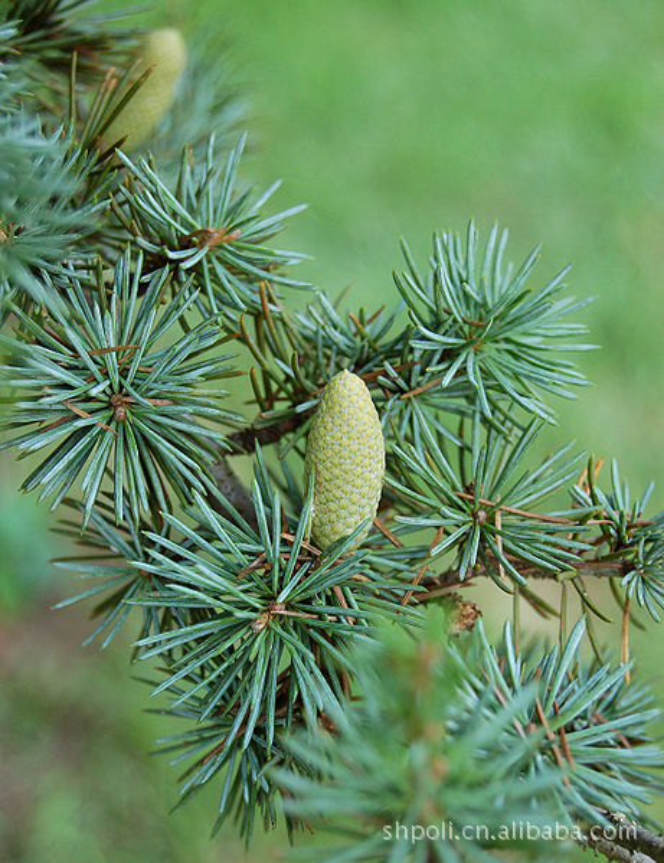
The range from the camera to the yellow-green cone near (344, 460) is 34.7 centimeters.
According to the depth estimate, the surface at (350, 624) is 33.7 centimeters from the camera.
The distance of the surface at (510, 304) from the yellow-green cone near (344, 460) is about 7.5 centimeters.
